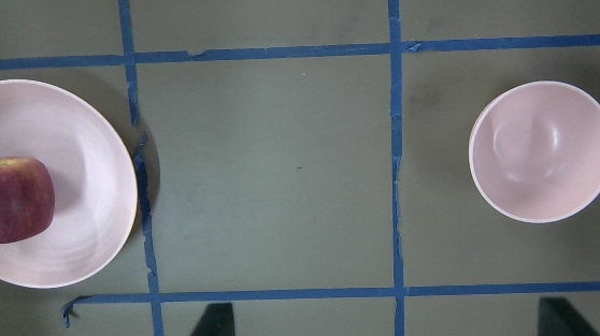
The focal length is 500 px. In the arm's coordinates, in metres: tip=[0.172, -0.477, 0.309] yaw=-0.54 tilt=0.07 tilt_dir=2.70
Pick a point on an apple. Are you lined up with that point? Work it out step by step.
Apple: at (27, 192)
Where the gripper would land: (386, 158)
Error right in the image ≈ -0.298 m
Error up in the image ≈ -0.016 m
Image right, in the arm's axes = (cos(yaw), sin(yaw)) = (cos(-0.54), sin(-0.54)) = (0.858, -0.514)
Image up, in the arm's axes = (-sin(yaw), cos(yaw)) = (0.514, 0.858)
Move = error right × image right + error up × image up = -0.298 × (0.858, -0.514) + (-0.016) × (0.514, 0.858) = (-0.264, 0.139) m
Goal = tip + move = (0.172, -0.477) + (-0.264, 0.139) = (-0.092, -0.338) m
Distance to move = √((-0.264)² + 0.139²) = 0.298 m
Lined up (within 0.02 m)? 0.298 ≥ 0.02, so no
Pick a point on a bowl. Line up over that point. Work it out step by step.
Bowl: at (541, 144)
Where the gripper would land: (386, 158)
Error right in the image ≈ 0.139 m
Error up in the image ≈ 0.012 m
Image right, in the arm's axes = (cos(yaw), sin(yaw)) = (cos(-0.54), sin(-0.54)) = (0.858, -0.514)
Image up, in the arm's axes = (-sin(yaw), cos(yaw)) = (0.514, 0.858)
Move = error right × image right + error up × image up = 0.139 × (0.858, -0.514) + 0.012 × (0.514, 0.858) = (0.125, -0.061) m
Goal = tip + move = (0.172, -0.477) + (0.125, -0.061) = (0.297, -0.538) m
Distance to move = √(0.125² + (-0.061)²) = 0.139 m
Lined up to begin with (within 0.02 m)? 0.139 ≥ 0.02, so no
